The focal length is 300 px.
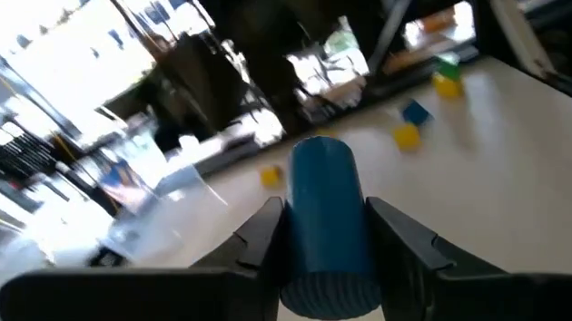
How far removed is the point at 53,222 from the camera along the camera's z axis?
11.789 ft

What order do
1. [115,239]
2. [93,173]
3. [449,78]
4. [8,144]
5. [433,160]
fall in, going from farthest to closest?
[93,173] > [8,144] > [115,239] > [449,78] > [433,160]

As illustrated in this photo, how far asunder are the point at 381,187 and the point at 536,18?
0.395 metres

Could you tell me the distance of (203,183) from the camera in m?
0.621

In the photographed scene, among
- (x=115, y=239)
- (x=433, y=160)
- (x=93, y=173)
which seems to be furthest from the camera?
(x=93, y=173)

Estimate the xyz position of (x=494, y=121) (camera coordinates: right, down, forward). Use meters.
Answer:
(0.267, -0.051, 0.371)

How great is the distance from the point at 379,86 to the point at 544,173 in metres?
0.306

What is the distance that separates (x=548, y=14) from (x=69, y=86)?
132.99 inches

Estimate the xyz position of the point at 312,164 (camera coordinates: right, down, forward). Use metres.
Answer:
(0.010, 0.002, 0.110)

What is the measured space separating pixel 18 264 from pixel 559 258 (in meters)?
4.385

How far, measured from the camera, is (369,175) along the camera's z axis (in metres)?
0.404

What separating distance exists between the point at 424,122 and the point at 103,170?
2.888 meters

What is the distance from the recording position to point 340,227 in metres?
0.086

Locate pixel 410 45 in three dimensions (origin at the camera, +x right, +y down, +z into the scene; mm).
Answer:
(236, -217, 552)

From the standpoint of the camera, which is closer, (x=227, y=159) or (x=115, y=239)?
(x=115, y=239)

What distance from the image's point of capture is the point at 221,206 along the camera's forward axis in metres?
0.524

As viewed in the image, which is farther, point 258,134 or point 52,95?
point 52,95

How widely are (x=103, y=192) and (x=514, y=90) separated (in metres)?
2.938

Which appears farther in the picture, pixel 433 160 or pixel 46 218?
pixel 46 218

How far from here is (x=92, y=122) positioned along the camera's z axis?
2507 millimetres

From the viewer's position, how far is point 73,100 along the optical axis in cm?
271.9

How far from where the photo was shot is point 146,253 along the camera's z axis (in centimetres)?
50.8

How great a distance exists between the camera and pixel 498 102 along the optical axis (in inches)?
15.38
